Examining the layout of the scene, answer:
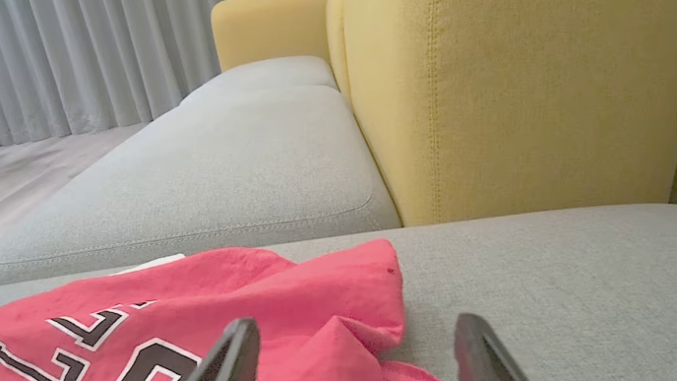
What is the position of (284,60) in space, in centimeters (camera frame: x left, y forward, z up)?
(26.7, 263.7, 63.8)

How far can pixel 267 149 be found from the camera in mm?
807

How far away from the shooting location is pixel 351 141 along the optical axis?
2.966 feet

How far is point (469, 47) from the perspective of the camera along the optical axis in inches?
19.87

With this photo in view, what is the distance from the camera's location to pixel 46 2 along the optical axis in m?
3.560

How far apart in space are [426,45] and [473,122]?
3.55 inches

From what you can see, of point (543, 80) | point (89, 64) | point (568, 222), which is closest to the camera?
point (568, 222)

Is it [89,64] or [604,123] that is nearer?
[604,123]

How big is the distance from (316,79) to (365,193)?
4.025ft

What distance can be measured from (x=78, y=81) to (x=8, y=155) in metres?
0.719

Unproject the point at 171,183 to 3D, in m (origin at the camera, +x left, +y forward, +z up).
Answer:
(0.234, 0.704, 0.008)

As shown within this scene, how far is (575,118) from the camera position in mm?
518

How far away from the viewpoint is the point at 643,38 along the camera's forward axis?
19.61 inches

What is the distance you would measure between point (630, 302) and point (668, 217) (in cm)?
18.0

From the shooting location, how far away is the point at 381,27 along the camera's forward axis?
0.728 meters

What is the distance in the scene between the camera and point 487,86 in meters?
0.513

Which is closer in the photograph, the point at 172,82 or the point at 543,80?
the point at 543,80

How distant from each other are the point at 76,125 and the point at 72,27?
0.663 meters

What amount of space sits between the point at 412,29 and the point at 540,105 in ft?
0.501

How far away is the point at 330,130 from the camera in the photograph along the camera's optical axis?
94.4 centimetres

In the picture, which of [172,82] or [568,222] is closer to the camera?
[568,222]

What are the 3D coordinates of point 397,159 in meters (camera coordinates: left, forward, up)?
(-0.078, 0.660, 0.038)

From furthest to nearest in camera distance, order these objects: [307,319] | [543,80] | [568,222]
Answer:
[543,80]
[568,222]
[307,319]
